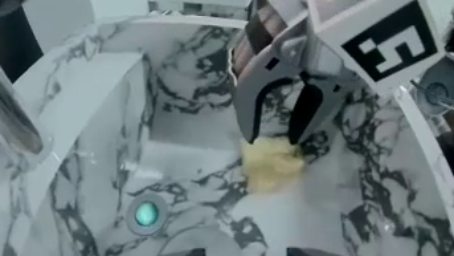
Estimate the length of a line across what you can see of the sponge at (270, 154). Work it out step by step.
Physical size ≈ 7.8 cm
Endpoints: (266, 136), (279, 187)
Apparent size = √((279 - 266)² + (187 - 136)²) = 53 px
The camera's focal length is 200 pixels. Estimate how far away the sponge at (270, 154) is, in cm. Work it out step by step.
Depth = focal length · physical size / apparent size = 200 · 7.8 / 53 = 29.4 cm
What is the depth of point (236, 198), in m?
0.272
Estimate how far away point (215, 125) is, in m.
0.337
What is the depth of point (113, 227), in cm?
22.6
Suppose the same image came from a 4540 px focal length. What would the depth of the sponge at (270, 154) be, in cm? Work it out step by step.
Depth = focal length · physical size / apparent size = 4540 · 7.8 / 53 = 668.2 cm
